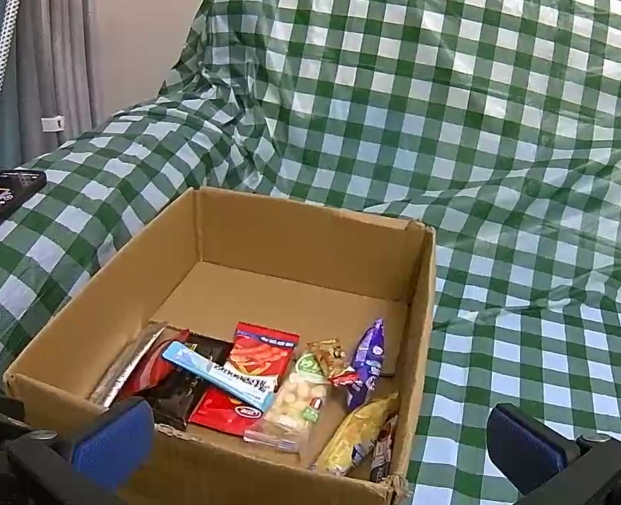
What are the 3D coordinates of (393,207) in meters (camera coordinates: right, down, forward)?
(0.117, -0.065, 0.725)

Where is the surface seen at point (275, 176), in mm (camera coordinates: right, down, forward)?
(-56, -121, 818)

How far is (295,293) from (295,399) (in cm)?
19.4

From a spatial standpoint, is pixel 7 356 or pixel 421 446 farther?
pixel 421 446

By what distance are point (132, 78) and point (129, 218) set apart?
708 millimetres

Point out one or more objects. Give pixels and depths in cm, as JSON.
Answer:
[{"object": "red packet", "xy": [251, 374], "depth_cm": 45.5}, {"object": "yellow packet", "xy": [360, 432], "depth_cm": 38.7}]

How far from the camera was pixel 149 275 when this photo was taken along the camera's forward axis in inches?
19.93

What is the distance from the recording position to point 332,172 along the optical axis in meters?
0.812

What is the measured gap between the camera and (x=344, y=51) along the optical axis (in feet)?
2.544

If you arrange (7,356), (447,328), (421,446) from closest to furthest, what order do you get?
(7,356) → (421,446) → (447,328)

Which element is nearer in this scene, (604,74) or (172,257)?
(172,257)

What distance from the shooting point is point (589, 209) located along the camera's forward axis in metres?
0.677

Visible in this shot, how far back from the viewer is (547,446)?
0.093 meters

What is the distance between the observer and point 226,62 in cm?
82.5

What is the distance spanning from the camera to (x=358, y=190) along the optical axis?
31.32 inches

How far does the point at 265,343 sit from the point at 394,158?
414 mm

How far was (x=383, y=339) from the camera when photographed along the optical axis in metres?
0.475

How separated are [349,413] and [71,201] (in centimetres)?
34.5
